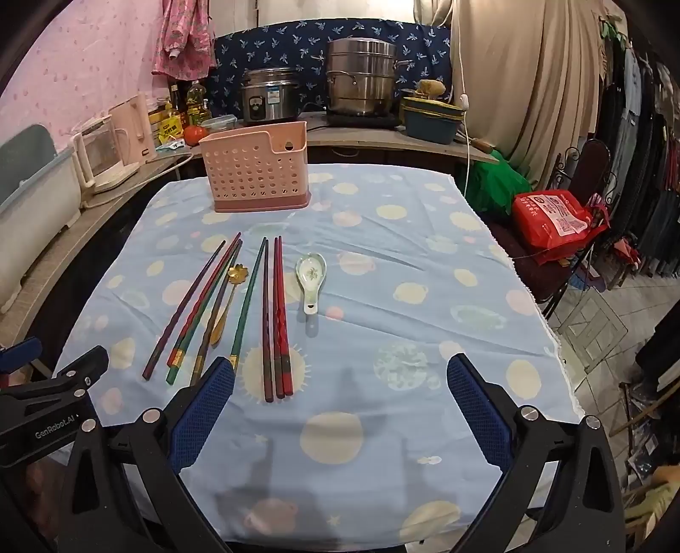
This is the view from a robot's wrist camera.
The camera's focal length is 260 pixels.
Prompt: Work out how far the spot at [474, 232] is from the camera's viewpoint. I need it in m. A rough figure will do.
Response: 0.40 m

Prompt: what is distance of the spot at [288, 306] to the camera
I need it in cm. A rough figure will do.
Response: 28 cm

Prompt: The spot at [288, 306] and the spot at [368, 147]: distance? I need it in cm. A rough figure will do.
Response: 70 cm

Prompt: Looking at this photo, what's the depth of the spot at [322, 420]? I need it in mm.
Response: 197 mm

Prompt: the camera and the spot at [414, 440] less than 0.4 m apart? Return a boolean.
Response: True

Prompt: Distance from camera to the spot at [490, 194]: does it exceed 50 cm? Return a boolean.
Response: True

